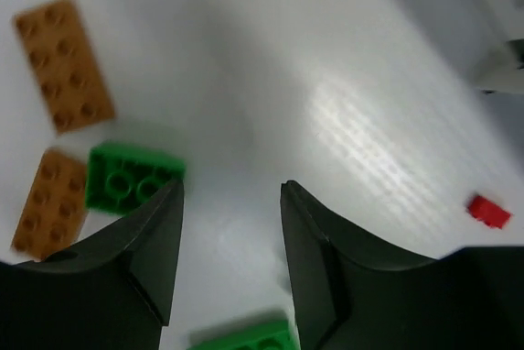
The forward distance from the fingertips along the tool axis to the small red lego @ (482, 208) is 0.7 cm.
The off-center distance of the green lego @ (126, 173) from the gripper centerline is 5.2 cm left.
The remaining forward travel before the fingers are even with the green lego @ (126, 173) is 2.0 cm.
The left-right offset of the small red lego @ (482, 208) with respect to the end effector is 12.6 cm right.
